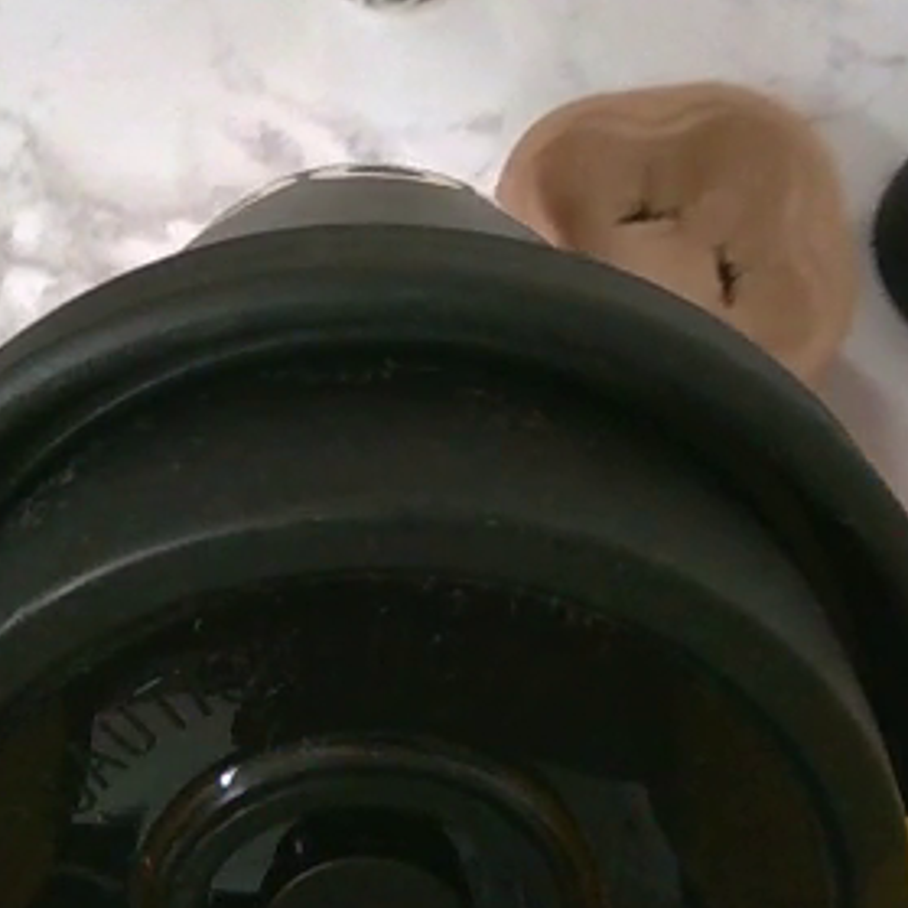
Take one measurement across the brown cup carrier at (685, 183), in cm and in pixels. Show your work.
Real span ≈ 10.7 cm
Edges: (554, 111), (856, 277)
Span in pixels = sqrt((856 - 554)^2 + (277 - 111)^2) = 345 px
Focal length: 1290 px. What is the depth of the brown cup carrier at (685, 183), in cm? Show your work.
Distance = focal length * real span / span in pixels = 1290 * 10.7 / 345 = 40.0 cm
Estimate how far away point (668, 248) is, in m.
0.44
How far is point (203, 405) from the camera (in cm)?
8.1
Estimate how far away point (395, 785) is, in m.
0.07
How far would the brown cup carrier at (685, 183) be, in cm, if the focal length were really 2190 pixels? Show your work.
Distance = focal length * real span / span in pixels = 2190 * 10.7 / 345 = 67.9 cm
